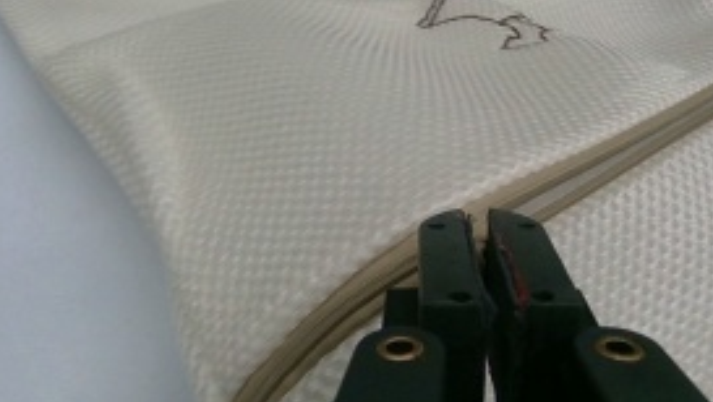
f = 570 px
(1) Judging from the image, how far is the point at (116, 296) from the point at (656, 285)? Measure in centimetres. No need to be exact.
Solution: Estimated: 18 cm.
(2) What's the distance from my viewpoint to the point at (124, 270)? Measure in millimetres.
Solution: That's 212 mm.
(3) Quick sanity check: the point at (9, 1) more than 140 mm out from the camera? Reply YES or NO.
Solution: YES
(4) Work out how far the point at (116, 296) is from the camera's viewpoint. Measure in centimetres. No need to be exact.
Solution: It's roughly 21 cm from the lens.
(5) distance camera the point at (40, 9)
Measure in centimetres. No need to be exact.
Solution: Roughly 31 cm from the viewpoint.
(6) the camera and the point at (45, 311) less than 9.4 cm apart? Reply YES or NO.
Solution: NO
